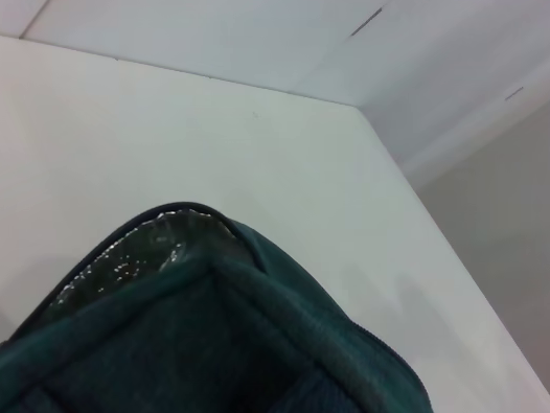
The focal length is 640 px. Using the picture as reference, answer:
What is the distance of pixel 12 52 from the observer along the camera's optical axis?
44.9 cm

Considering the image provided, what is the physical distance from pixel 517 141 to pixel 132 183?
1.387m

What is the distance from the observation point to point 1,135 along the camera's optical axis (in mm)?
397

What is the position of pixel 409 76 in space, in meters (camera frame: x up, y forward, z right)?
(0.188, 0.939, 0.194)

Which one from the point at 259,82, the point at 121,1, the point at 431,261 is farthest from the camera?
the point at 431,261

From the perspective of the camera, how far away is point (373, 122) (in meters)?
1.056

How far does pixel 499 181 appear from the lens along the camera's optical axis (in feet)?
5.509

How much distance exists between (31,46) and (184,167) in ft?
0.487

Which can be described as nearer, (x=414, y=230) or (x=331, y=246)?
(x=331, y=246)

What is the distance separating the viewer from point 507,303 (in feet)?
5.594

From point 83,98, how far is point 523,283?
4.804ft

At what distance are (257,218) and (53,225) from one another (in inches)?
8.76

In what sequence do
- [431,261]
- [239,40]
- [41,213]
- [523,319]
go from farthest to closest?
[523,319] > [431,261] > [239,40] > [41,213]

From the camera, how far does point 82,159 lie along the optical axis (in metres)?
0.440

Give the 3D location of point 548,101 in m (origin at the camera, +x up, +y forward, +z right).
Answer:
(0.253, 1.594, 0.661)

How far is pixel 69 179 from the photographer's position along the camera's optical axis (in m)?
0.419

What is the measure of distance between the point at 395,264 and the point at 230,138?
0.259 meters

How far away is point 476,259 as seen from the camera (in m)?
1.727

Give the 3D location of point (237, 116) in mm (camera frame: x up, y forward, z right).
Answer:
(93, 658, -38)

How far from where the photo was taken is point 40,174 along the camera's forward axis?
40.3 cm

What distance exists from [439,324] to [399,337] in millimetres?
111
